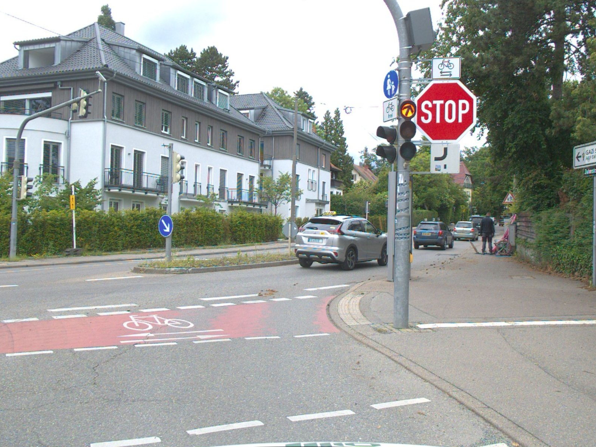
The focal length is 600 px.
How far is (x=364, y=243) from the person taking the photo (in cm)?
1957

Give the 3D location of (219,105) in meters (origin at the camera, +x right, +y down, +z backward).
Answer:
(-6.42, -9.18, -49.28)

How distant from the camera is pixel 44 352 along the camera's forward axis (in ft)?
22.7

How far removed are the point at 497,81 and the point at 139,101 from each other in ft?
85.7

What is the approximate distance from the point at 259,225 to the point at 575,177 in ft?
80.3

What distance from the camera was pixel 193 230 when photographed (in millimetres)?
32872

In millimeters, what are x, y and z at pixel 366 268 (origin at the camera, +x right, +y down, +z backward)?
(2215, 1398, -19455)

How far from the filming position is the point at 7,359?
653 centimetres

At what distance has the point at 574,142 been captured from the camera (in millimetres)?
16232

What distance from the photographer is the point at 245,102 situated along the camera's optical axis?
66.4 metres

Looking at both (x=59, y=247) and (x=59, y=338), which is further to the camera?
(x=59, y=247)

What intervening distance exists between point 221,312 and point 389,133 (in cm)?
395

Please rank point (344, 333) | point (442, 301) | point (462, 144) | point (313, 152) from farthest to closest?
point (313, 152), point (442, 301), point (462, 144), point (344, 333)

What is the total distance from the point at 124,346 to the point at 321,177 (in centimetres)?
6045

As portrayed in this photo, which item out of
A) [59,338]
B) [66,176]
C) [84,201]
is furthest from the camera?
[66,176]

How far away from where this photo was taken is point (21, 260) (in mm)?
24389

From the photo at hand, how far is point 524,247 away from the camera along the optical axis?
22.9 metres

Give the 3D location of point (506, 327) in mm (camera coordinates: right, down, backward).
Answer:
(3074, 1458, -8864)

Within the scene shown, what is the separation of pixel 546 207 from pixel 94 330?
15.2 m

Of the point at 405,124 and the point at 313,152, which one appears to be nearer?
the point at 405,124

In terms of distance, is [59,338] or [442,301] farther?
[442,301]

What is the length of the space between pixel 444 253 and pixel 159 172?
2007cm

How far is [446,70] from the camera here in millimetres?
8871
